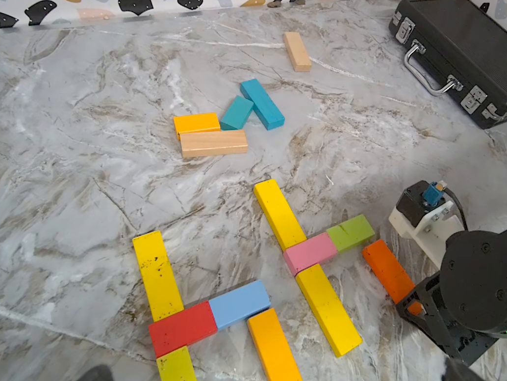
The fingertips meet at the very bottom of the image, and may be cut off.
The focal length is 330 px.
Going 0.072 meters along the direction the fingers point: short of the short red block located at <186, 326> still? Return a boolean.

True

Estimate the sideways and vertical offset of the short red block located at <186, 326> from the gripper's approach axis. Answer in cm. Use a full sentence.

The in-plane displacement from the gripper axis to the short red block located at <186, 326> amounts to 8.8 centimeters left and 16.5 centimeters down.

